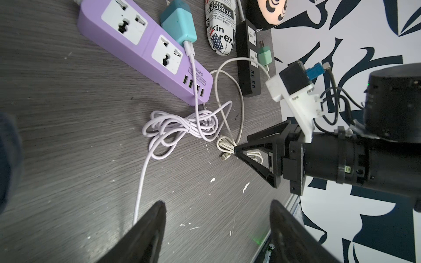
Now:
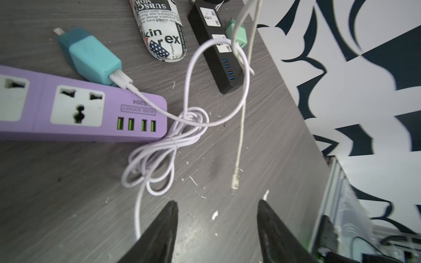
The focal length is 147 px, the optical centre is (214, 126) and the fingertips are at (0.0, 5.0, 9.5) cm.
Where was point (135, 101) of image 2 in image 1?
[197, 69]
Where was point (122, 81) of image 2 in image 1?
[189, 50]
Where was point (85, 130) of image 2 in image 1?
[167, 72]
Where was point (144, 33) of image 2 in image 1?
[211, 25]
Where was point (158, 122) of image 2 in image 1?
[205, 91]
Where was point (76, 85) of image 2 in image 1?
[169, 40]
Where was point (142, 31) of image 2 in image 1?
[209, 23]
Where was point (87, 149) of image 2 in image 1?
[152, 87]
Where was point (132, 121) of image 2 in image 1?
[191, 82]
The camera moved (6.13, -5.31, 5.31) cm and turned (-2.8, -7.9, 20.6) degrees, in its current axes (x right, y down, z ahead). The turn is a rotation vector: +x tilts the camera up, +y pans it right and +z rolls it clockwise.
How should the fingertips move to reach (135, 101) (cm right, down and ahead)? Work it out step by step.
Same point in image 1: (197, 69)
Lens distortion: small
With the camera's turn undone = (197, 69) rotated by (2.8, 7.9, -20.6) degrees = (197, 68)
Disparity in x = 197 - 135 = 62 px
Pixels from centre = 197 - 214 = -17 px
Depth = (focal length × move right - pixels from centre × move ahead) / disparity = (147 × 6.13 - (-17) × 5.31) / 62 = (901.11 - (-90.27)) / 62 = 991.38 / 62 = 16.0 cm
Right of the camera = (x - centre x) × depth / focal length = (135 - 214) × 16.0 / 147 = -8.6 cm
Down from the camera = (y - centre y) × depth / focal length = (101 - 126) × 16.0 / 147 = -2.7 cm
Offset = (right, down, depth) - fingertips = (-8.6, -2.7, 16.0) - (0.0, 5.0, 9.5) = (-8.6, -7.7, 6.5) cm
Between the fingers? no
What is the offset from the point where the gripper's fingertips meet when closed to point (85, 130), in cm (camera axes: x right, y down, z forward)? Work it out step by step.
Same point in image 1: (167, 72)
Lens distortion: small
With the camera's turn undone = (167, 72) rotated by (2.8, 7.9, -20.6) degrees = (171, 82)
Disparity in x = 171 - 85 = 86 px
Pixels from centre = 171 - 214 = -43 px
Depth = (focal length × move right - pixels from centre × move ahead) / disparity = (147 × 6.13 - (-43) × 5.31) / 86 = (901.11 - (-228.33)) / 86 = 1129.44 / 86 = 13.1 cm
Right of the camera = (x - centre x) × depth / focal length = (85 - 214) × 13.1 / 147 = -11.5 cm
Down from the camera = (y - centre y) × depth / focal length = (130 - 126) × 13.1 / 147 = 0.4 cm
Offset = (right, down, depth) - fingertips = (-11.5, 0.4, 13.1) - (0.0, 5.0, 9.5) = (-11.5, -4.6, 3.6) cm
Between the fingers? no
